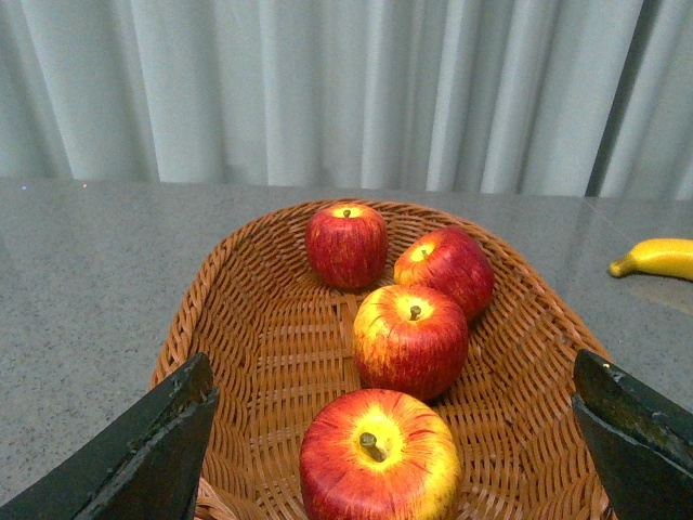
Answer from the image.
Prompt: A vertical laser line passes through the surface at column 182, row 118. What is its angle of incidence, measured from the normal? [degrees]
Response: 87 degrees.

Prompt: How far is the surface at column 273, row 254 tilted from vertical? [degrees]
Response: 29 degrees.

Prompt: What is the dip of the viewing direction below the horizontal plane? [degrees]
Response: 29 degrees.

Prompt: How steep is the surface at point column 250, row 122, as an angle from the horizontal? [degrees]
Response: 89 degrees.

